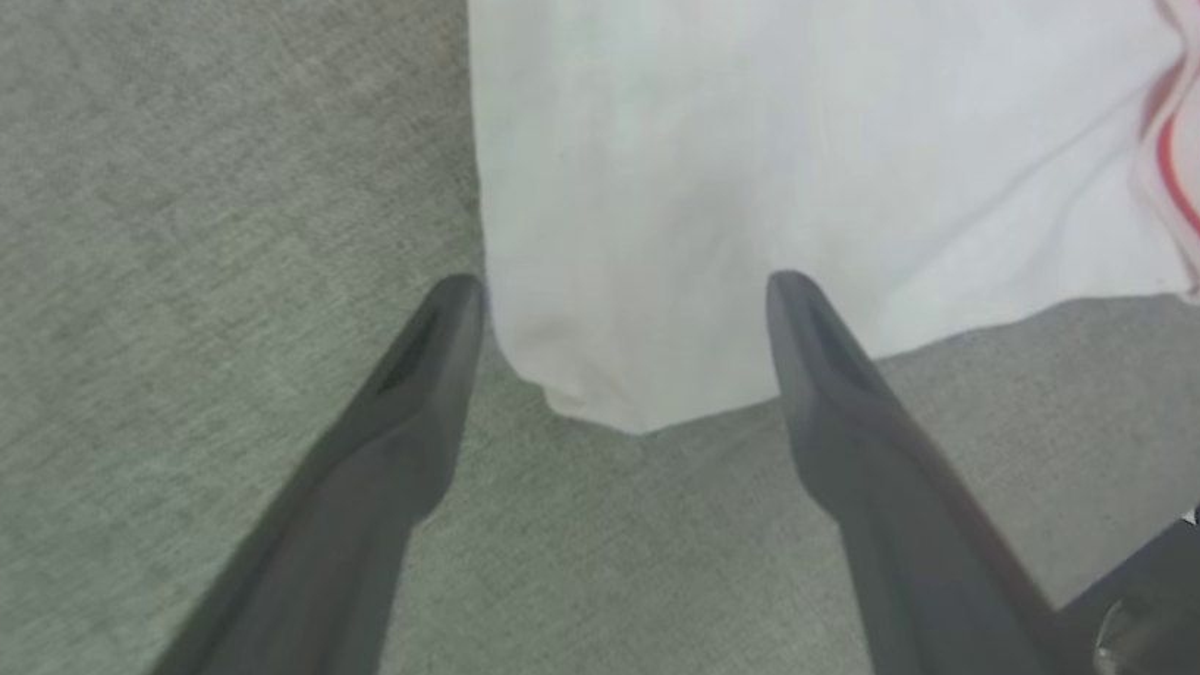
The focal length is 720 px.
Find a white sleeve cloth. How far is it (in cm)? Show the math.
Location: (823, 47)
Opposite edges: (473, 91), (1172, 27)
Size in the image = sqrt((1172 - 473)**2 + (91 - 27)**2) = 702 px
Real size ~ 12.5 cm
Depth = focal length * real size / size in the image = 720 * 12.5 / 702 = 12.8 cm
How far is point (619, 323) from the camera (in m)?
0.122
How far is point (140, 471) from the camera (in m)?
0.113
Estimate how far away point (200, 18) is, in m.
0.107
